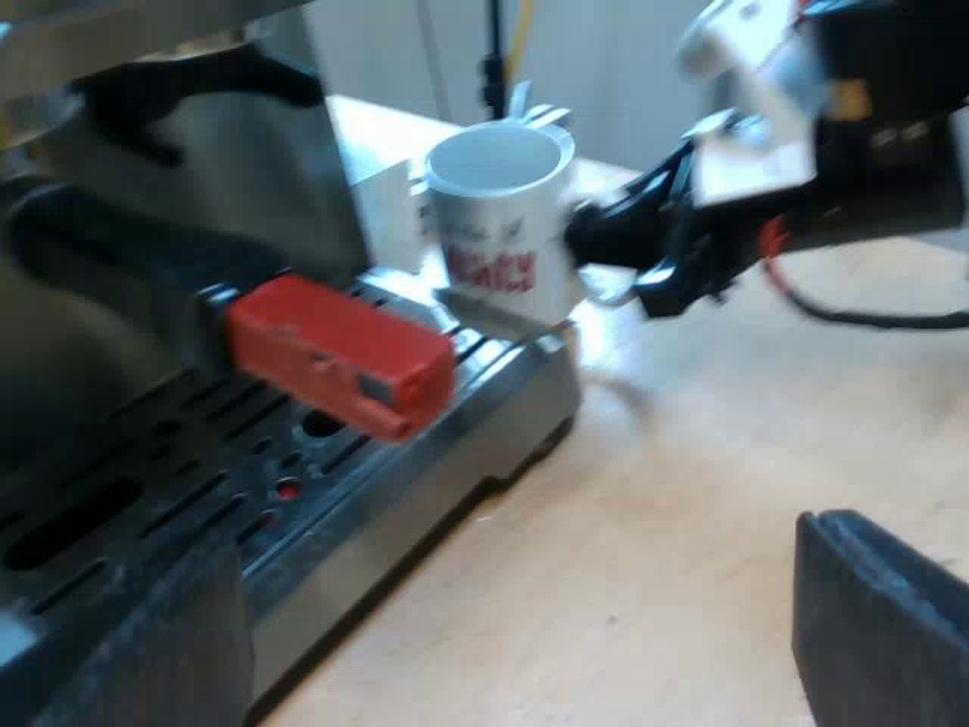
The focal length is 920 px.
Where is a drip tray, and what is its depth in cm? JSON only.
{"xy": [379, 468], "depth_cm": 36.1}
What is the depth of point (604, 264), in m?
0.491
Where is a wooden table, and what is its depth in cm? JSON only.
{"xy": [680, 499], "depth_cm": 42.0}
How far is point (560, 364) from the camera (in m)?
0.433
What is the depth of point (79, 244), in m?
0.212
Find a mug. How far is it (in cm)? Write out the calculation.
Pixel: (498, 212)
Edges: (432, 228), (565, 223)
Span in pixels = sqrt((565 - 432)^2 + (228 - 223)^2) = 133 px
Physical span: about 7.3 cm
Distance from the camera = focal length * physical span / span in pixels = 920 * 7.3 / 133 = 50.5 cm
